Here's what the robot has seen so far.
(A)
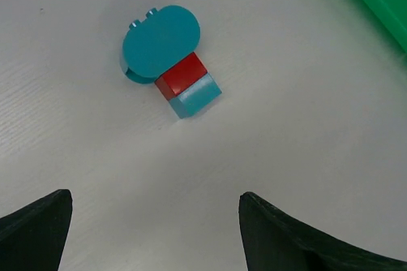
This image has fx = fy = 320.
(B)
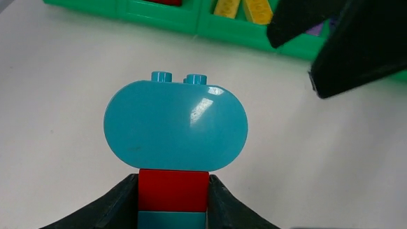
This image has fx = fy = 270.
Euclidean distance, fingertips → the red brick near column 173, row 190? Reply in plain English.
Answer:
0.026 m in a straight line.
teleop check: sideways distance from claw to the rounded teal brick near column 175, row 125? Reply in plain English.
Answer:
Approximately 0.003 m right.
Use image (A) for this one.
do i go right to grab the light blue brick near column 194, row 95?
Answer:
yes
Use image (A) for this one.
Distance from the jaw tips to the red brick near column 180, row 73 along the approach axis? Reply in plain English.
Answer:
Roughly 0.118 m ahead of the tips.
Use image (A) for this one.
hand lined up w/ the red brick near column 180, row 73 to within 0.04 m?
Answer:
yes
